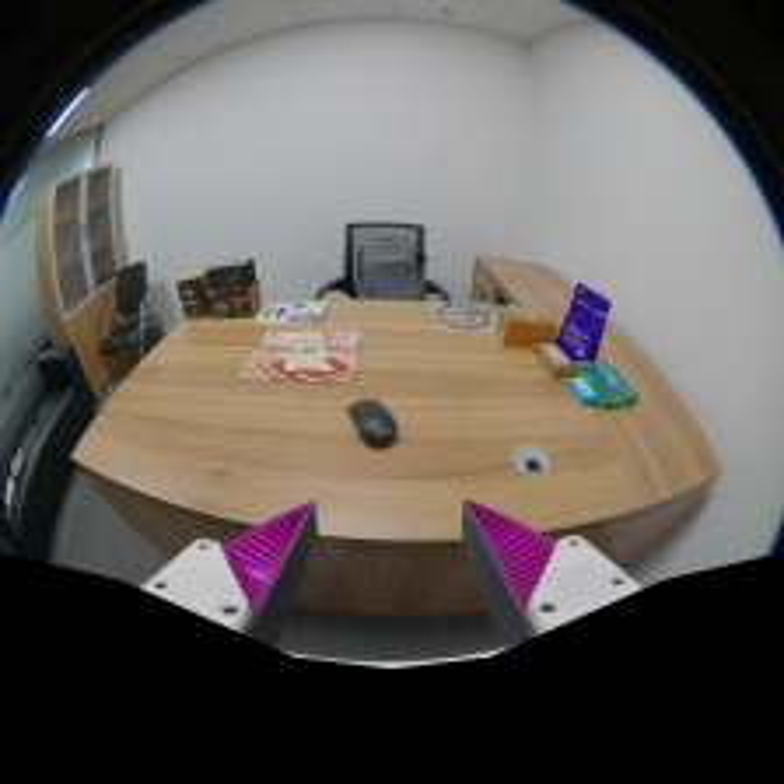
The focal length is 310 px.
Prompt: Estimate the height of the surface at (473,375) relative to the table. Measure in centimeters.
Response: It's 0.0 centimetres up.

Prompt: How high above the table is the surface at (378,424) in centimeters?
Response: It's 2.8 centimetres up.

